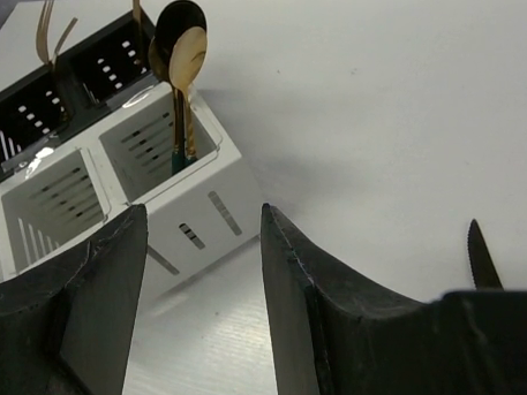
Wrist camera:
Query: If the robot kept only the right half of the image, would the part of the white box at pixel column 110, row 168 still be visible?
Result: no
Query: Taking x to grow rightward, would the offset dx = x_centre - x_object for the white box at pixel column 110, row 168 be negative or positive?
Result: positive
